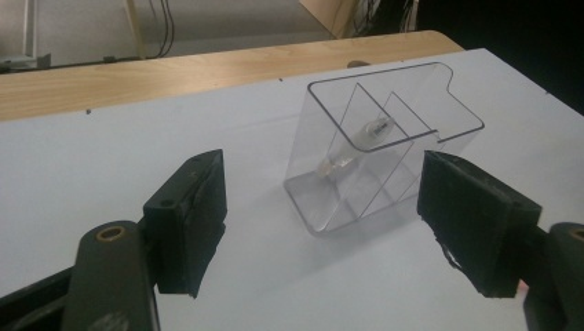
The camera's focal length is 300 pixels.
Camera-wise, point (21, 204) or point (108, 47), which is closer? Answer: Point (21, 204)
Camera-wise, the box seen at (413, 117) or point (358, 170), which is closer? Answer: Point (358, 170)
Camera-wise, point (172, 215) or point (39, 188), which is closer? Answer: Point (172, 215)
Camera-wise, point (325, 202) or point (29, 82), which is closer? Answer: Point (325, 202)
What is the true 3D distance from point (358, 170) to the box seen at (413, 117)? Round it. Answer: 8 centimeters
